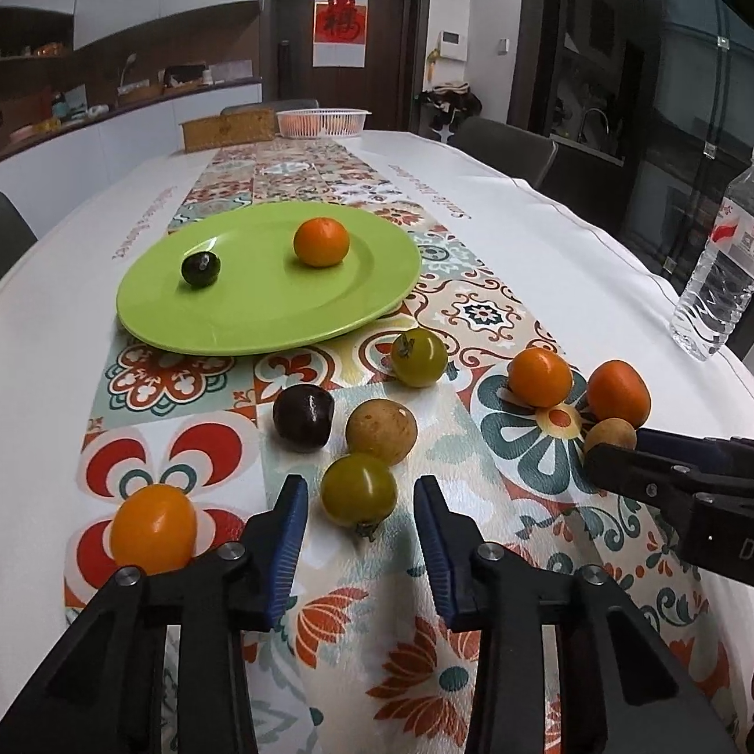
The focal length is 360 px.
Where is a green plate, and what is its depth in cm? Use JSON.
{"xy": [249, 324], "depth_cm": 19.4}
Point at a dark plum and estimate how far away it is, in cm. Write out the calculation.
Location: (304, 417)
Edge pixels: (296, 451), (308, 383)
Apparent size = sqrt((308 - 296)^2 + (451 - 383)^2) = 69 px
True size ≈ 2.8 cm
Distance = focal length * true size / apparent size = 360 * 2.8 / 69 = 14.6 cm
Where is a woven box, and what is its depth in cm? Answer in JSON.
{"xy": [228, 133], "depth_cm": 71.0}
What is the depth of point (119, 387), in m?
0.170
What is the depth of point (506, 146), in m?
0.592
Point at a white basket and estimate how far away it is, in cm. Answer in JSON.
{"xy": [321, 121], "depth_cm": 71.1}
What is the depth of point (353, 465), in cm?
12.0
